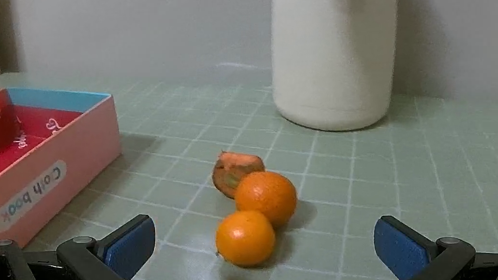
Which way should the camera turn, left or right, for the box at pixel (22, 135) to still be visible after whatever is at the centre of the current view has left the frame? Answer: left
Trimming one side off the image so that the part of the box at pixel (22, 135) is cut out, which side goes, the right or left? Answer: left
